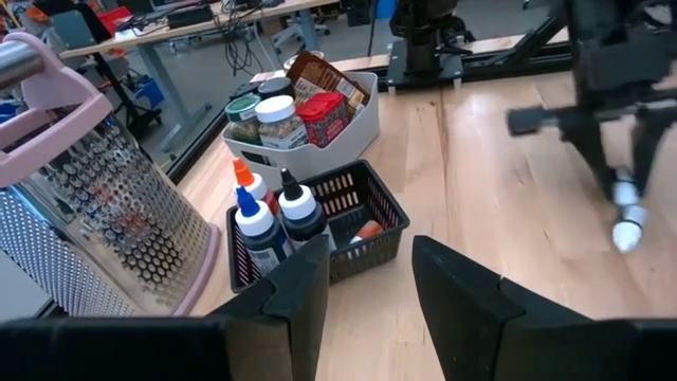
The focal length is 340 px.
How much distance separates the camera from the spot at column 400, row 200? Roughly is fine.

0.39 metres.

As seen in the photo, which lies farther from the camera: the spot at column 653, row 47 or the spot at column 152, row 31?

The spot at column 152, row 31.

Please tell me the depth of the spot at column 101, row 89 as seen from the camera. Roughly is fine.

2.48 metres.

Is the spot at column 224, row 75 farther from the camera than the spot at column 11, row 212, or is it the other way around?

The spot at column 224, row 75.

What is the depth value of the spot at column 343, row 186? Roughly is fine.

0.37 metres.

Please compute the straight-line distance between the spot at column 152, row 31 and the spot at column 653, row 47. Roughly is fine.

2.36 metres.

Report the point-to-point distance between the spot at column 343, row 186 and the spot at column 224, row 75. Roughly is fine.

3.43 metres.

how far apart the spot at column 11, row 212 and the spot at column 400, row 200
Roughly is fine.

0.33 metres.

